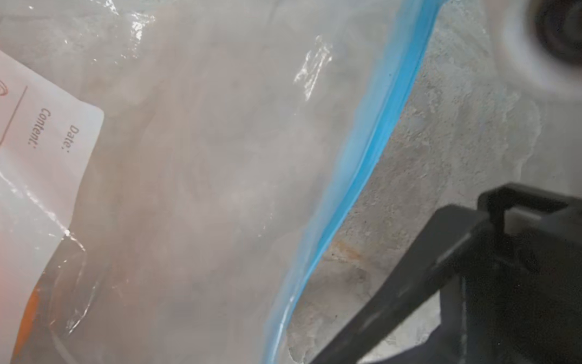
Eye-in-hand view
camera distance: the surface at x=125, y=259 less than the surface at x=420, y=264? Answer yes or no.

no

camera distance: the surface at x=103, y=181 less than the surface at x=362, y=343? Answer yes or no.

no

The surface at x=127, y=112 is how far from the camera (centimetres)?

Roughly 20.1 cm from the viewpoint.

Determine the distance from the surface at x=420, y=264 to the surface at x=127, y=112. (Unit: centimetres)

The distance is about 16.8 cm.

